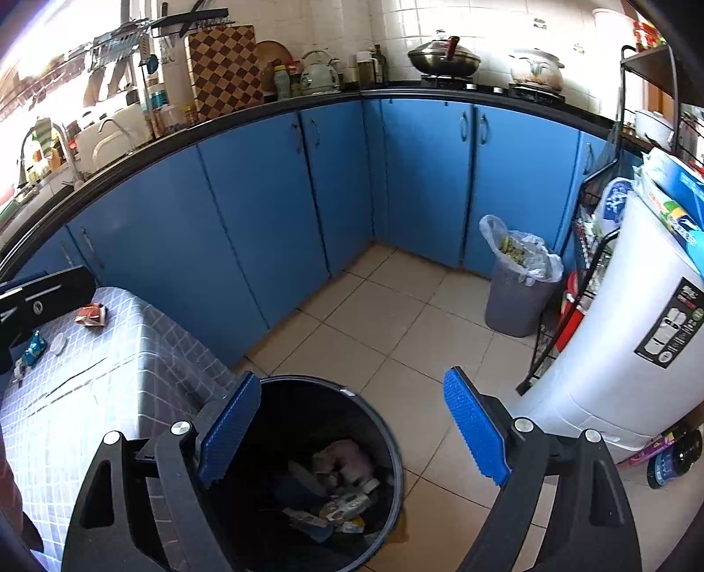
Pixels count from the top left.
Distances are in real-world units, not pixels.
| d(point (250, 346), point (477, 274)) | 1000 mm |
| point (477, 274) camera depth | 1135 mm |
| point (288, 434) → point (309, 116) length | 859 mm |
| depth to point (288, 434) | 358 mm |
| closer one (point (182, 213), point (309, 116)) | point (182, 213) |
